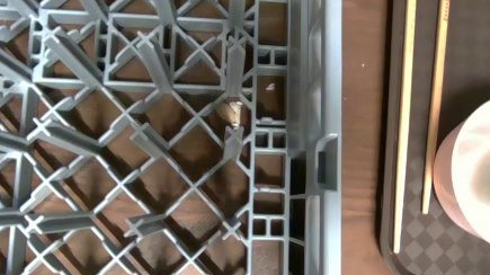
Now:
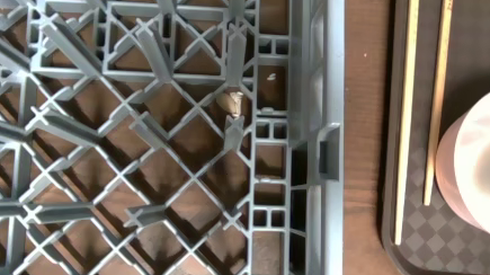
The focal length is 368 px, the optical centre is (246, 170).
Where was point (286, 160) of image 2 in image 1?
[285, 169]
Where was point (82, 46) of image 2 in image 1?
[84, 57]
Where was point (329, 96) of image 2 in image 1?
[327, 106]
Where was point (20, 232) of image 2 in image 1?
[21, 241]
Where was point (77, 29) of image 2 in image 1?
[78, 41]
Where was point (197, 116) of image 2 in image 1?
[197, 126]
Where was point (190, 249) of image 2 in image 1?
[190, 258]
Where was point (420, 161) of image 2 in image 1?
[418, 170]
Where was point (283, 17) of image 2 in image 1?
[281, 28]
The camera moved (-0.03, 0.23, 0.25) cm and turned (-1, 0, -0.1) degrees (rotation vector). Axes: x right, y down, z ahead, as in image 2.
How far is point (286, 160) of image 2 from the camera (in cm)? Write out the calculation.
In image 1: (285, 169)
Lens distortion: small
Without the rotation = (285, 169) rotated by (1, 0, 0.1) degrees = (285, 163)
Disparity in y = 163 − 160 = 3 px, too small to triangulate
Depth by eye ≈ 28.4 cm
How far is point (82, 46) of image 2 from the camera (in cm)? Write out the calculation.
In image 1: (84, 57)
Lens distortion: small
Without the rotation = (84, 57) rotated by (1, 0, 0.1) degrees = (83, 50)
Disparity in y = 50 − 46 = 4 px, too small to triangulate
Depth by eye ≈ 23.8 cm
